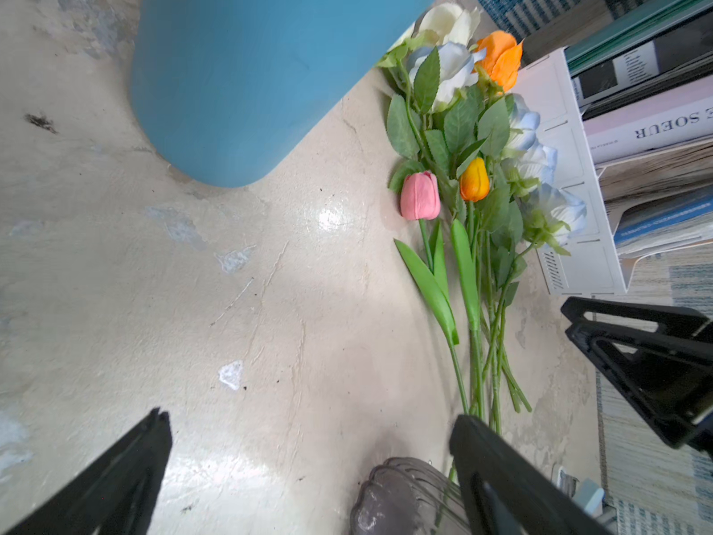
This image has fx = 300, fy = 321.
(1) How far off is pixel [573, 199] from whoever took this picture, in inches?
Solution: 17.2 in.
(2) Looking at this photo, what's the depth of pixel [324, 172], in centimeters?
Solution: 24.8 cm.
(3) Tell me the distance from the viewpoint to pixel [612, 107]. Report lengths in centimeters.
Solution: 42.2 cm.
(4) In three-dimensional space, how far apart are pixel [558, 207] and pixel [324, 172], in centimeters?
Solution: 34.4 cm.
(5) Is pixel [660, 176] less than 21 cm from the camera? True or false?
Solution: False.
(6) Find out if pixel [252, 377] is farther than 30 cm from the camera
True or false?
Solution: False.
